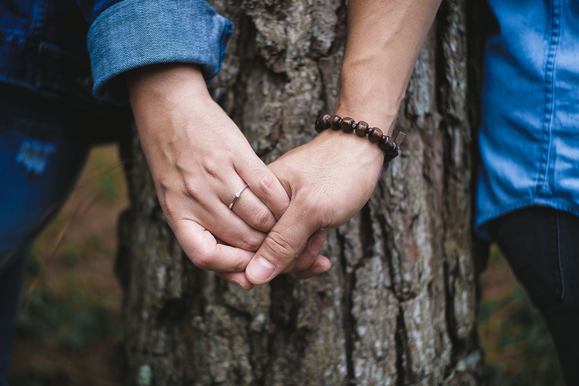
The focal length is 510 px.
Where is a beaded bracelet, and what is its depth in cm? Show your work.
Location: (362, 132)
Opposite edges: (320, 117), (399, 146)
Apparent size = √((399 − 320)² + (146 − 117)²) = 84 px
Physical size ≈ 6.3 cm
Distance = focal length × physical size / apparent size = 510 × 6.3 / 84 = 38.2 cm
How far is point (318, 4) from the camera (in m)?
0.45
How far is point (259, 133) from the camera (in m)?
0.47
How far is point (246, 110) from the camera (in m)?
0.48
